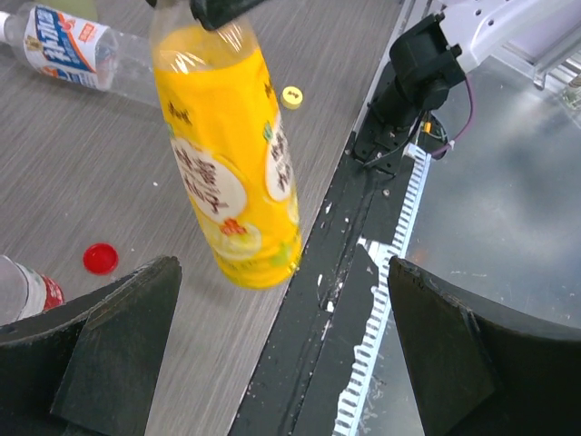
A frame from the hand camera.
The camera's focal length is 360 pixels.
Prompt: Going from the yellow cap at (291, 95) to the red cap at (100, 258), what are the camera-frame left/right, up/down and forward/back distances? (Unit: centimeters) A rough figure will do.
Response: 20cm to the left, 21cm down, 13cm back

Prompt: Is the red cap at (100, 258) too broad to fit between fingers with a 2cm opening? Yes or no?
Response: yes

